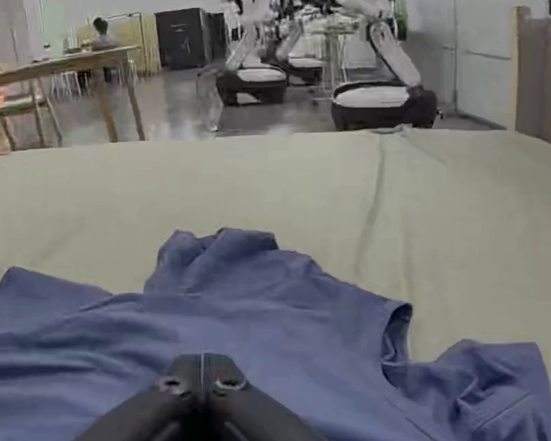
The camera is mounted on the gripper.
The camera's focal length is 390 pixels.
Do you think the spot at pixel (224, 305) or the spot at pixel (37, 91) is closer to the camera? Format: JSON -> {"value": "spot at pixel (224, 305)"}
Do you think the spot at pixel (454, 51) or the spot at pixel (402, 405) is closer to the camera? Format: JSON -> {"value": "spot at pixel (402, 405)"}
Do you think the spot at pixel (44, 179) or the spot at pixel (316, 359) is closer to the camera? Format: JSON -> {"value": "spot at pixel (316, 359)"}
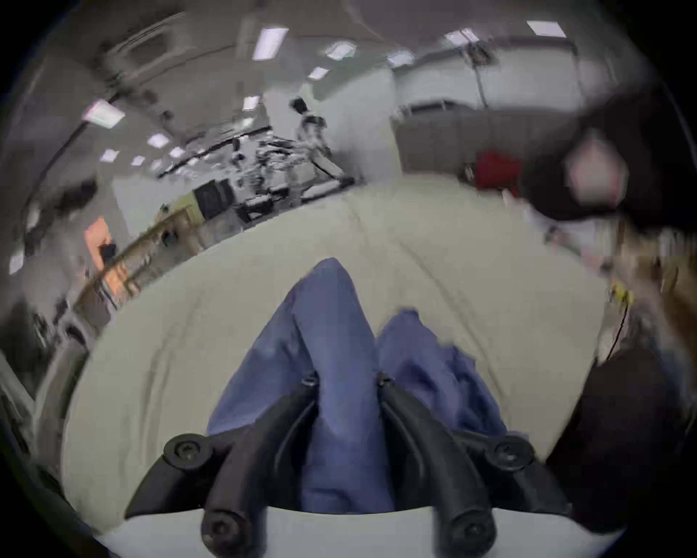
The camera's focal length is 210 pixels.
Do you think the spot at pixel (217, 255) or the spot at pixel (192, 322) is closer to the camera? Format: JSON -> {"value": "spot at pixel (192, 322)"}
Do you think the spot at pixel (204, 430) or the spot at pixel (369, 273) is closer to the camera? Format: JSON -> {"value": "spot at pixel (204, 430)"}
Do you think the spot at pixel (358, 148) or the spot at pixel (516, 176) is closer to the camera? Format: JSON -> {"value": "spot at pixel (516, 176)"}
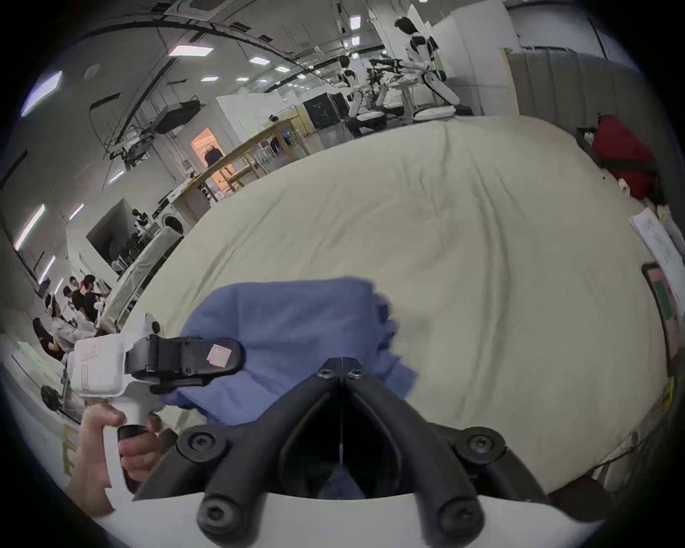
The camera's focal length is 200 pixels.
Do you think the spot at pixel (302, 167) or the spot at pixel (409, 288) is closer to the camera? Format: JSON -> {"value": "spot at pixel (409, 288)"}
Do you think the spot at pixel (398, 208) or the spot at pixel (483, 407) is closer to the camera? Format: JSON -> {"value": "spot at pixel (483, 407)"}
Do you think the spot at pixel (229, 139) or the spot at pixel (210, 243) is closer to the camera? Format: JSON -> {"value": "spot at pixel (210, 243)"}
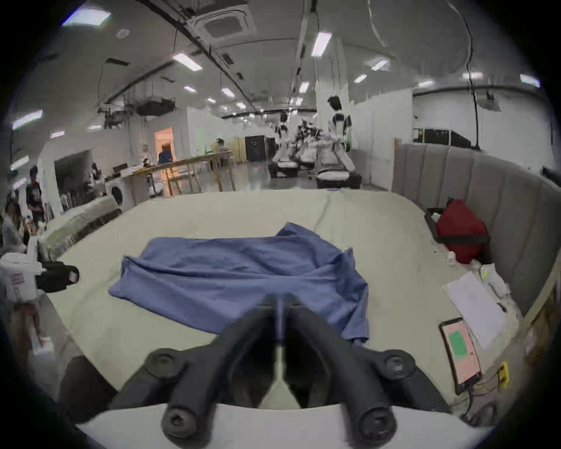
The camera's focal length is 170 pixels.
Do you think the spot at pixel (213, 267) or the spot at pixel (159, 248) is closer to the camera? Format: JSON -> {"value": "spot at pixel (213, 267)"}
Do you think the spot at pixel (151, 123) or the spot at pixel (412, 242) is closer to the camera? Format: JSON -> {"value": "spot at pixel (412, 242)"}
Do you think the spot at pixel (190, 291) or the spot at pixel (186, 325) is closer to the camera? Format: JSON -> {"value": "spot at pixel (186, 325)"}
